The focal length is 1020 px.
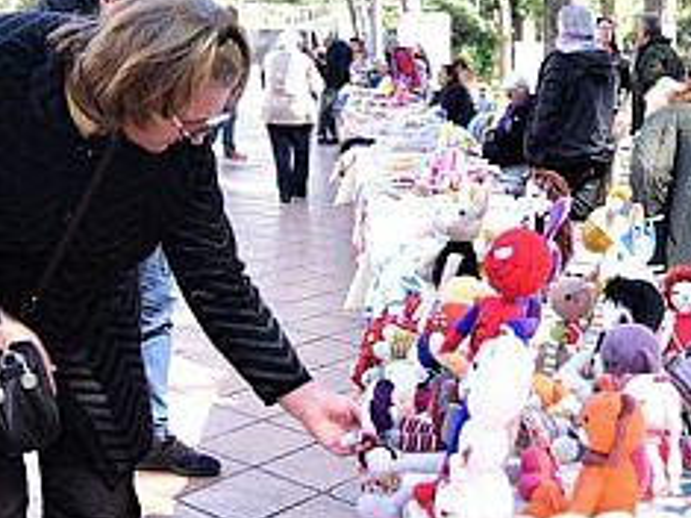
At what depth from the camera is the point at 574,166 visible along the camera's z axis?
5089 millimetres

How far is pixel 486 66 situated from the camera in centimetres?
4075

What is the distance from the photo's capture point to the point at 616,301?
217cm

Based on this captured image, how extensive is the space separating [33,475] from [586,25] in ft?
11.0

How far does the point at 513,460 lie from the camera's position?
148cm

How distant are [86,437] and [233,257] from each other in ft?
1.37

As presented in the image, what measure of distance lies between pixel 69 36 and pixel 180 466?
2158 millimetres

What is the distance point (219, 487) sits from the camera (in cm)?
354

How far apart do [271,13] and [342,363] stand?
1431 inches

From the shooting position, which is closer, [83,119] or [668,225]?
[83,119]

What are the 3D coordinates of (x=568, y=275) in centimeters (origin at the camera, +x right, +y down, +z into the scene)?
(46, 3, 206)

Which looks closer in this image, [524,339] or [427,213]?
[524,339]

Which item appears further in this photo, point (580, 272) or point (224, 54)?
point (580, 272)

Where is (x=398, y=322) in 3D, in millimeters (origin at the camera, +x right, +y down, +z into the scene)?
(129, 145, 2372)

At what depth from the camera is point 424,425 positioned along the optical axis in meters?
1.81

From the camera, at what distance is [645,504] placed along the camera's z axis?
139 cm

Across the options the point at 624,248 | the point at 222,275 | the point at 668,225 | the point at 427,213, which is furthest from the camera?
the point at 427,213

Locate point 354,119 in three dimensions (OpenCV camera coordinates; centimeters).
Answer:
(13, -140, 1038)

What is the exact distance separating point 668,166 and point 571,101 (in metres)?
1.78

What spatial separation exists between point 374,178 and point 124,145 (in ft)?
12.0

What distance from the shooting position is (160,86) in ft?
5.35

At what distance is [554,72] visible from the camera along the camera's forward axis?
4910mm

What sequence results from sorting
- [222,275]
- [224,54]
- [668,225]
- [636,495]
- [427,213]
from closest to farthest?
[636,495]
[224,54]
[222,275]
[668,225]
[427,213]
